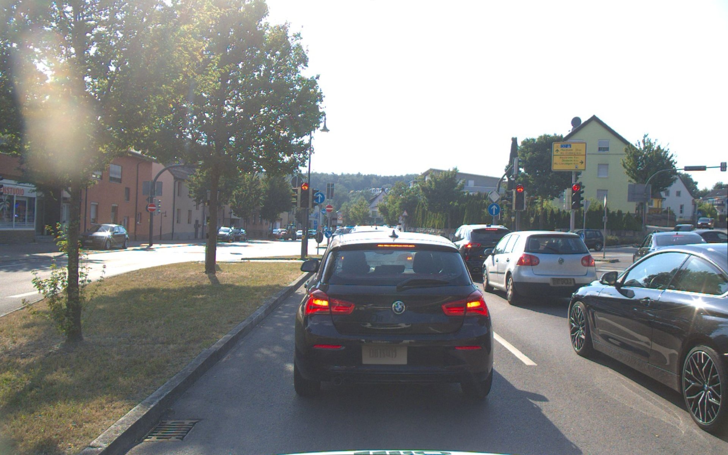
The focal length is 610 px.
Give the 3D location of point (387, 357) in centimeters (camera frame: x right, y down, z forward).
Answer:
(14, 99, 476)

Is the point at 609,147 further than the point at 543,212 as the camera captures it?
Yes

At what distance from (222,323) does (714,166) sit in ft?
173

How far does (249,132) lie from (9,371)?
33.4 ft

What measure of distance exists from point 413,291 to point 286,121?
12.7 m

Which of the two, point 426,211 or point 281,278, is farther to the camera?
point 426,211

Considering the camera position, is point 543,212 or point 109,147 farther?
point 543,212

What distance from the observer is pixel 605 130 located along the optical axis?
6907 centimetres

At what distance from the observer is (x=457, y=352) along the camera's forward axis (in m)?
4.83

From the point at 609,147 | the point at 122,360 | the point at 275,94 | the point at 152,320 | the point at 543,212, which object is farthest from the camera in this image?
the point at 609,147

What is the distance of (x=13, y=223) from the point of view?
34.8 meters

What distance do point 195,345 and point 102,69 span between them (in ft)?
9.96

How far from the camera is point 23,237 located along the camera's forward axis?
35702mm

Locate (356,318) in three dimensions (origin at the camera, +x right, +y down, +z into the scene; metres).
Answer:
(-0.10, 0.70, 4.74)

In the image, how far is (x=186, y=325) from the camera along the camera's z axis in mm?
8377

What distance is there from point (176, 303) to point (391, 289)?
23.2 feet

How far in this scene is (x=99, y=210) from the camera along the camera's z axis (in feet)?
149

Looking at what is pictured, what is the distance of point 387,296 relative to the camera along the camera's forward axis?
4.87m

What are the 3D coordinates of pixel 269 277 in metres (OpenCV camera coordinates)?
(-2.78, 1.42, 16.97)

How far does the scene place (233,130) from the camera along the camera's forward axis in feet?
48.4

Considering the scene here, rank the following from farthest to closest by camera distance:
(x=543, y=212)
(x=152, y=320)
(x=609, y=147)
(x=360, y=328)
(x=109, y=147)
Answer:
1. (x=609, y=147)
2. (x=543, y=212)
3. (x=152, y=320)
4. (x=109, y=147)
5. (x=360, y=328)

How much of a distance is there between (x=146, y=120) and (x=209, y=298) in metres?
5.36

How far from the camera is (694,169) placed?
170 ft
